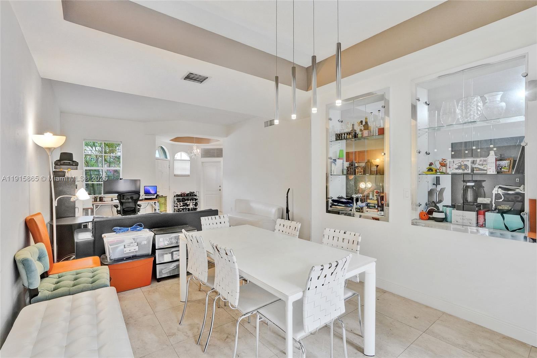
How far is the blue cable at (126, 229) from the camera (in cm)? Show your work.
Endpoints: (113, 231), (143, 225)
Real size ≈ 42.3 cm
Size in the image = √((143 − 113)² + (231 − 225)²) = 31 px
Focal length ≈ 240 px
Depth = focal length × real size ÷ size in the image = 240 × 42.3 ÷ 31 = 327.5 cm
